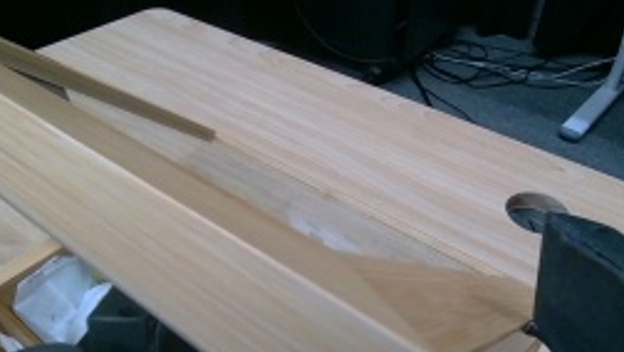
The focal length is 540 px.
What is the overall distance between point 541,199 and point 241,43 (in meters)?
0.382

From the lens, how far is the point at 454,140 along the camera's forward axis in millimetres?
493

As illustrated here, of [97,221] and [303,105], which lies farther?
[303,105]

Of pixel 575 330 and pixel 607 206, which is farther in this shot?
pixel 607 206

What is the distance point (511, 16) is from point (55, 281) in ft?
7.797

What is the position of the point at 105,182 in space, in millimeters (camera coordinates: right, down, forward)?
(-25, 1, 66)

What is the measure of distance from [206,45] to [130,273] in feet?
1.973

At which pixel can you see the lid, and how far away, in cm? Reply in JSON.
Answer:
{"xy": [182, 249], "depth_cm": 5.9}

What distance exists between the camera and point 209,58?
60.9 cm

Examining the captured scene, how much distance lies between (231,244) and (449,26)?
7.680 ft

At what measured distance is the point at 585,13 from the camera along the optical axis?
2.146 metres

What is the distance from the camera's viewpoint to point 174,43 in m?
0.637

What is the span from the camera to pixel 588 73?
2068 millimetres

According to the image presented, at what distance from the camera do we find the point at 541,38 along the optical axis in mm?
2225

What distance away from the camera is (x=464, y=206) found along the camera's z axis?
0.418m

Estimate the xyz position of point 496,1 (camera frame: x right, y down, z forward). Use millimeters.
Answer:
(769, -724, 2255)

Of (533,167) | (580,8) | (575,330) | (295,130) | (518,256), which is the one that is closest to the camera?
(575,330)

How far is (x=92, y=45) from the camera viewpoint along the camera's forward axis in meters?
0.628
